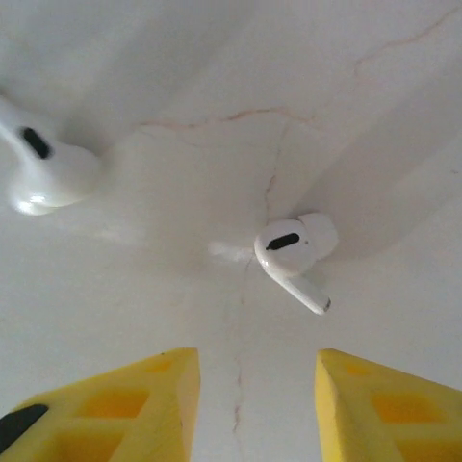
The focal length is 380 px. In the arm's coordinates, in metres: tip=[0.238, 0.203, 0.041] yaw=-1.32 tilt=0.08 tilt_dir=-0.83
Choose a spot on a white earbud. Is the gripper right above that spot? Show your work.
White earbud: pixel (289, 245)
Spot straight below the gripper: (251, 302)
Error right in the picture ~ 0.011 m
Error up in the picture ~ 0.021 m
Picture right, in the arm's axes = (cos(yaw), sin(yaw)) = (cos(-1.32), sin(-1.32)) = (0.248, -0.969)
Picture up, in the arm's axes = (-sin(yaw), cos(yaw)) = (0.969, 0.248)
Move = error right * picture right + error up * picture up = 0.011 * (0.248, -0.969) + 0.021 * (0.969, 0.248) = (0.023, -0.005) m
Target = tip + move = (0.238, 0.203) + (0.023, -0.005) = (0.261, 0.198) m
Length of the move = sqrt(0.023**2 + (-0.005)**2) = 0.024 m
Lined up (within 0.02 m)? 0.024 >= 0.02, so no
